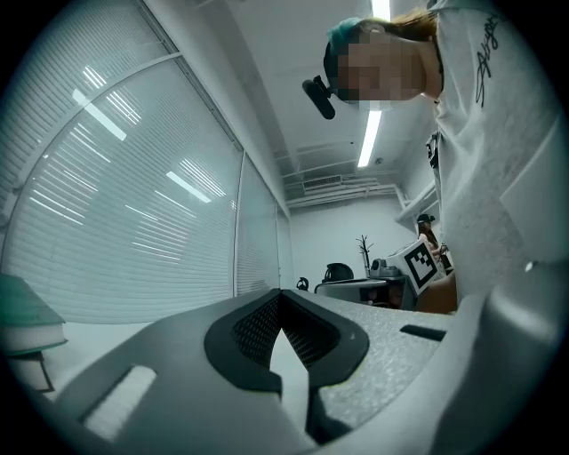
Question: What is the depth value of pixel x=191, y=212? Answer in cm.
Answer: around 64.5 centimetres

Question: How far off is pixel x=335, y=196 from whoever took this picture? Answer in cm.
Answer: around 320.7 centimetres

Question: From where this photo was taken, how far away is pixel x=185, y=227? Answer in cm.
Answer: around 59.3 centimetres

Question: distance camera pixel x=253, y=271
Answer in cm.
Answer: around 118.2 centimetres

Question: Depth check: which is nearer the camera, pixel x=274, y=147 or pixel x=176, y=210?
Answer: pixel x=176, y=210

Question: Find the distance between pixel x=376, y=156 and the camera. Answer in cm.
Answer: around 265.9 centimetres

